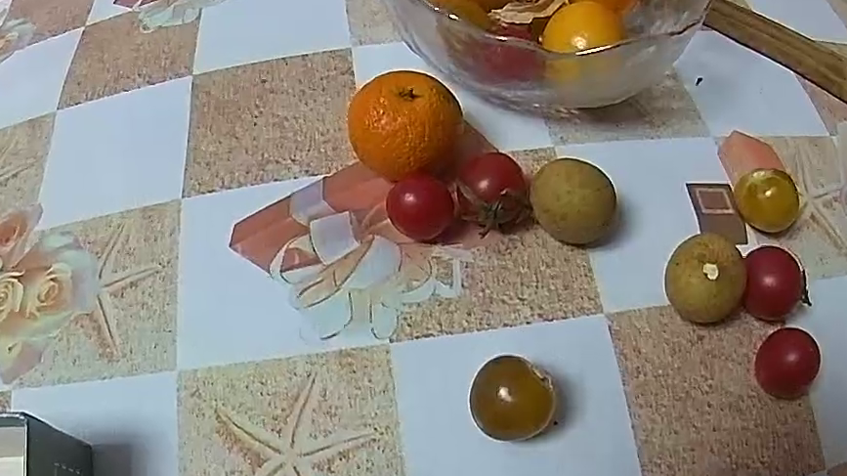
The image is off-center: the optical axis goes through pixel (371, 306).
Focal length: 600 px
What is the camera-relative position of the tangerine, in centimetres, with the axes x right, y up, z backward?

(0.7, 6.0, -17.5)

